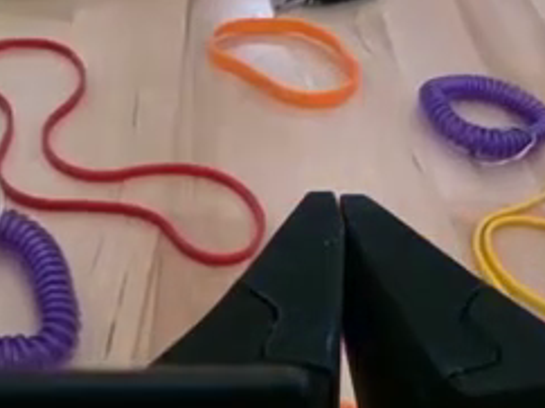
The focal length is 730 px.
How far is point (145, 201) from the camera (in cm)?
22.3
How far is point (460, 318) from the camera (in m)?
0.067
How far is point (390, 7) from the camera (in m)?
0.360
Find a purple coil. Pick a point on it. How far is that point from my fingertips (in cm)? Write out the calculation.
Where the fingertips would meet: pixel (341, 233), depth ~ 11.0 cm
Purple coil: pixel (489, 143), depth ~ 26.9 cm
Forward = object depth - fingertip depth = 26.9 - 11.0 = 15.9 cm
Right of the fingertips ~ 6.9 cm
Down from the fingertips ~ -0.5 cm
Total distance = sqrt(forward**2 + right**2 + down**2) = sqrt(15.9**2 + 6.9**2 + (-0.5)**2) = 17.3 cm
